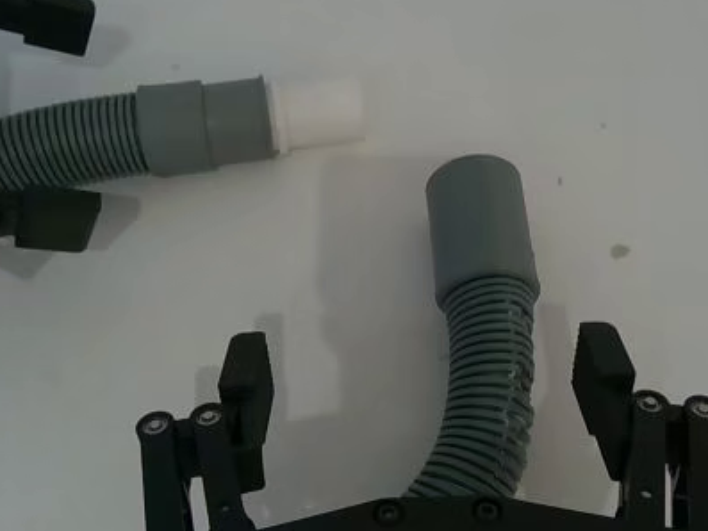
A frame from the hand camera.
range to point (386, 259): 18 centimetres
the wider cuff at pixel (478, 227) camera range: 16 centimetres
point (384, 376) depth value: 17 centimetres
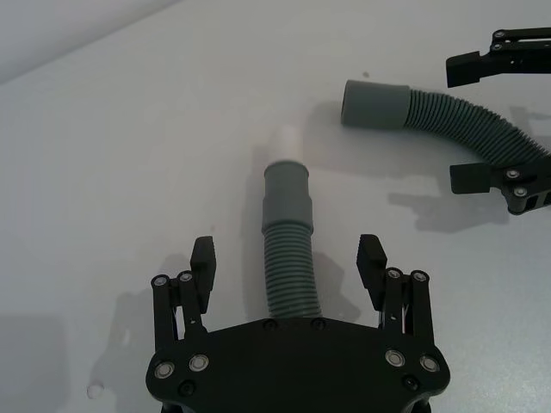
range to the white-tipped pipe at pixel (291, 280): 16 centimetres
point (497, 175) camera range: 16 centimetres
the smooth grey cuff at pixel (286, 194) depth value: 18 centimetres
